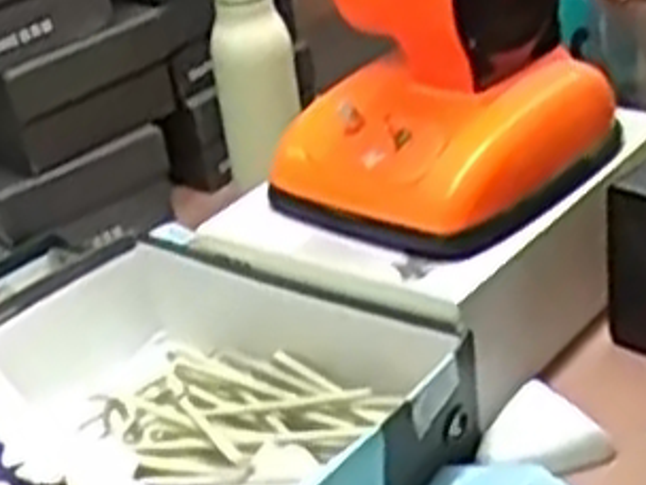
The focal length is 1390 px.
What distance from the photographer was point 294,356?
94.3 cm

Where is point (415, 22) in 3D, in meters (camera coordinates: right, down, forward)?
(0.061, -0.145, 0.920)

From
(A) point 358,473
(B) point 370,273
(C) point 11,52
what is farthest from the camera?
(C) point 11,52

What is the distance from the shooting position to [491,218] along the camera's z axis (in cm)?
88.8

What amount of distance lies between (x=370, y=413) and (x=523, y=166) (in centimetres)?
18.9

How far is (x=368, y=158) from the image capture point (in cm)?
91.7

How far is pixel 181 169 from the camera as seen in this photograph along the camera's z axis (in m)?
1.252

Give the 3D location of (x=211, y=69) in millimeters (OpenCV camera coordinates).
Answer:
(-91, -142, 1151)

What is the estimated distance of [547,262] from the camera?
95.4 cm

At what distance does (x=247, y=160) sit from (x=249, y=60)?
9.0cm

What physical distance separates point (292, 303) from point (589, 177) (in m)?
0.221

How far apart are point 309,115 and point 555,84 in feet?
0.552

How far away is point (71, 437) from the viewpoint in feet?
2.900

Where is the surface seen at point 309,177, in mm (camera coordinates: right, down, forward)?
(-9, -44, 951)

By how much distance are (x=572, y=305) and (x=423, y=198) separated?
14.3 cm

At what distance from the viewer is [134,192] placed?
1.201 m

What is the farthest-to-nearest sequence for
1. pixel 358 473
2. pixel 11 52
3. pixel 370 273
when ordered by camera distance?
1. pixel 11 52
2. pixel 370 273
3. pixel 358 473

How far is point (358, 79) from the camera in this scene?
999mm

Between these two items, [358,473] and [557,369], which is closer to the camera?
[358,473]

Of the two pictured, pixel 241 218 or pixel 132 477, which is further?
pixel 241 218

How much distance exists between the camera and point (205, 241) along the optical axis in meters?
0.981

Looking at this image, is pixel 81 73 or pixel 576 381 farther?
pixel 81 73

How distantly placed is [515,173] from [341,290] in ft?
0.446
